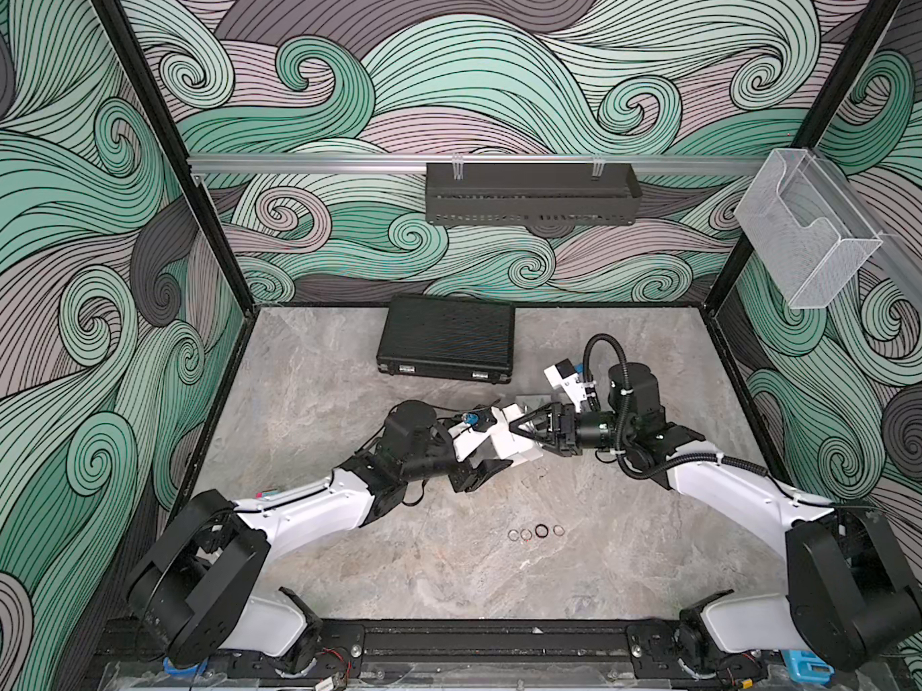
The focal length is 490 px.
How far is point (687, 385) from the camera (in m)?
1.09
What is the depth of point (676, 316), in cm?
121.9
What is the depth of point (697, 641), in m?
0.65
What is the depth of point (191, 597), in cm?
42.8
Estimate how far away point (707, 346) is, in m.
1.17
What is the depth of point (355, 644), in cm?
75.0
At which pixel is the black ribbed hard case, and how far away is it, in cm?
(441, 345), 112.5 cm
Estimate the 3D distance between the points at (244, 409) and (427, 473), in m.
0.53
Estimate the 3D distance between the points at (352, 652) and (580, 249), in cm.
93.2
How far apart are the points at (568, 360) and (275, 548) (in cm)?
50.5
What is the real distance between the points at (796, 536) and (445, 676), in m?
0.55
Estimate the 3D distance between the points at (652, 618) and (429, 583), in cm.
36.0
